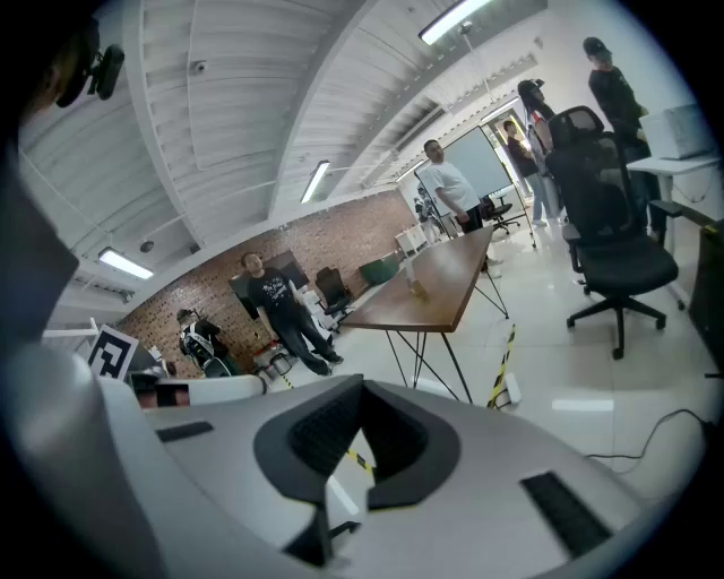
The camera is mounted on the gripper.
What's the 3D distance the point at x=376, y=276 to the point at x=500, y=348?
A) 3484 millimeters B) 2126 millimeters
A)
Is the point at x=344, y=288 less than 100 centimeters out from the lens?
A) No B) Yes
A)
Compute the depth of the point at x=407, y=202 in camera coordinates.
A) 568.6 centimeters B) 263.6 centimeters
A)
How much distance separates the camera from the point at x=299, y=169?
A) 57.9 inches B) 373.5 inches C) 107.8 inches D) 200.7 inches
C)
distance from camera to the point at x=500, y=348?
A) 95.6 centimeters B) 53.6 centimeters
A)
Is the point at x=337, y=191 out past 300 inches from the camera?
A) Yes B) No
B)
